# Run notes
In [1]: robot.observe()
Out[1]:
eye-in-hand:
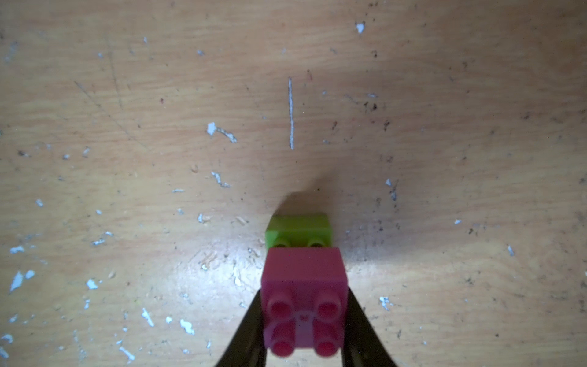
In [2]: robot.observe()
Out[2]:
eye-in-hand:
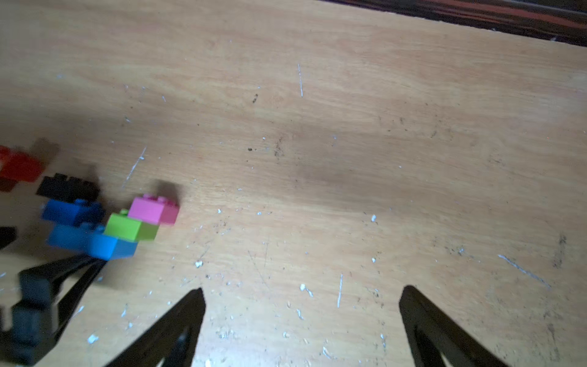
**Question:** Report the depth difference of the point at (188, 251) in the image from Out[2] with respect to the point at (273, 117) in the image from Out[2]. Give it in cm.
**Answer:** -4.5 cm.

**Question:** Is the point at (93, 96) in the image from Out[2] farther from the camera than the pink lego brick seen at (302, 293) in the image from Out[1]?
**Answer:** Yes.

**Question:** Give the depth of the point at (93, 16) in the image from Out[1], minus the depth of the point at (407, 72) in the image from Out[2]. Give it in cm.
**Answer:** -20.9 cm.

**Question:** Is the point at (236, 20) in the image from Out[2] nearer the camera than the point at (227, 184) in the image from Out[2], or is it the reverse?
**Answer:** The point at (227, 184) in the image from Out[2].

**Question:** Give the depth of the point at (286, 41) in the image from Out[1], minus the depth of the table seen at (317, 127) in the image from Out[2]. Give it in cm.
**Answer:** -17.6 cm.

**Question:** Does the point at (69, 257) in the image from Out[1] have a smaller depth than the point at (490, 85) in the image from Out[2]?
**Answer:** Yes.

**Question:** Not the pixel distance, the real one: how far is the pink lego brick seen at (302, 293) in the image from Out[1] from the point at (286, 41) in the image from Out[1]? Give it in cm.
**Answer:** 10.4 cm.

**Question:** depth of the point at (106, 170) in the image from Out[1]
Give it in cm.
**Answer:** 11.2 cm.

